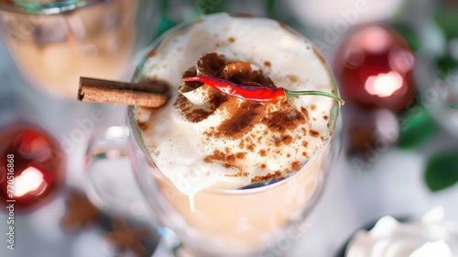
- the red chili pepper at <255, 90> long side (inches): 2
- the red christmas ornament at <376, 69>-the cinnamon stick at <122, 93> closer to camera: cinnamon stick
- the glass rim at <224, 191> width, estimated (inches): 3
